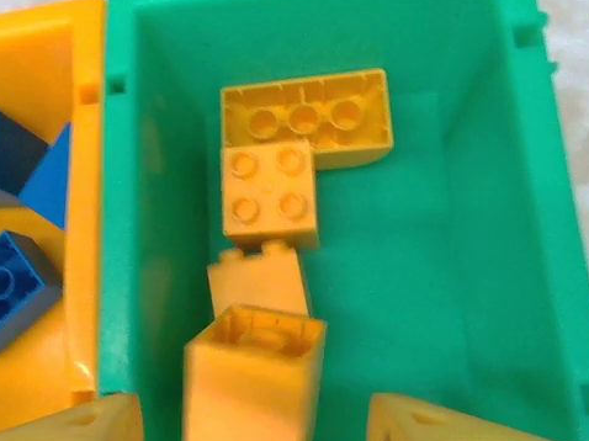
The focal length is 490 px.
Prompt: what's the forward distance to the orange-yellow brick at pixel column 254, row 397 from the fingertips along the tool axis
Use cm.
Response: about 2.1 cm

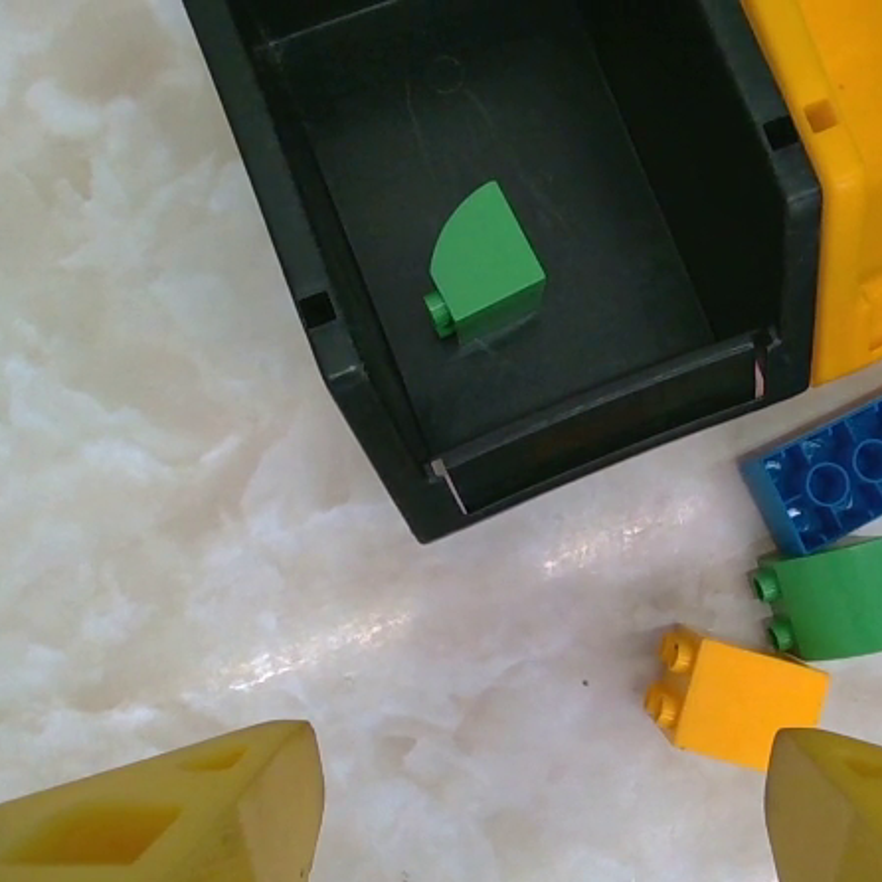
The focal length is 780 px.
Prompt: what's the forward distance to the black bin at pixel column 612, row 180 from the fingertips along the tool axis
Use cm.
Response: about 20.1 cm

